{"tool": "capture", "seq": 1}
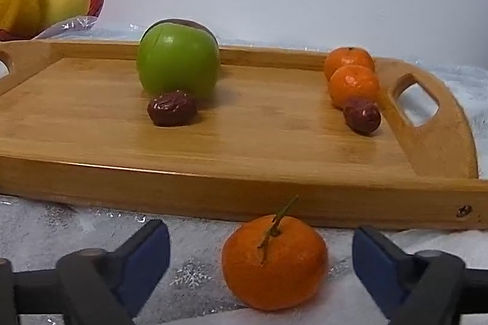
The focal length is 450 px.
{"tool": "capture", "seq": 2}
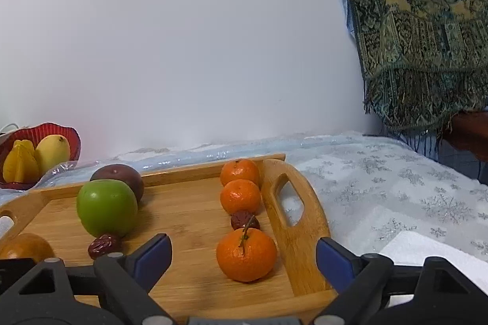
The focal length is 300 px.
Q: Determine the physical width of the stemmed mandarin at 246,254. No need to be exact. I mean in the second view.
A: 4 cm.
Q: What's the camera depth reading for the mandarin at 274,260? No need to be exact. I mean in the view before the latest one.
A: 15 cm.
